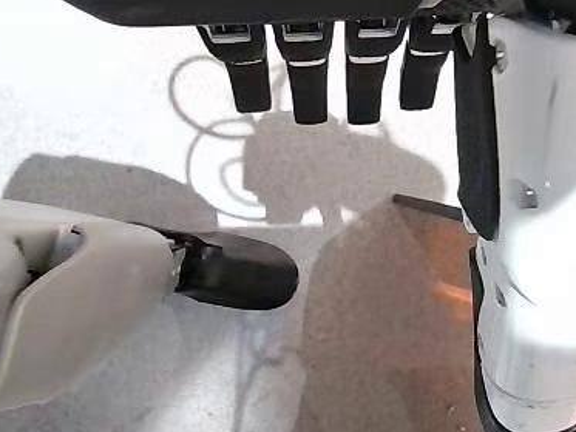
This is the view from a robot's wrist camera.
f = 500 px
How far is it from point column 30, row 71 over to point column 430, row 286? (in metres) 0.429 metres.
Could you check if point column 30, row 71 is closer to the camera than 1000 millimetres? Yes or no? Yes.
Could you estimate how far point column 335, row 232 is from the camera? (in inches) 19.4 inches.
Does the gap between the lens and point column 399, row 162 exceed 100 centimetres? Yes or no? No.
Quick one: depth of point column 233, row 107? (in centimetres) 48.8 centimetres.
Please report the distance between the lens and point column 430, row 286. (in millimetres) 499 millimetres.
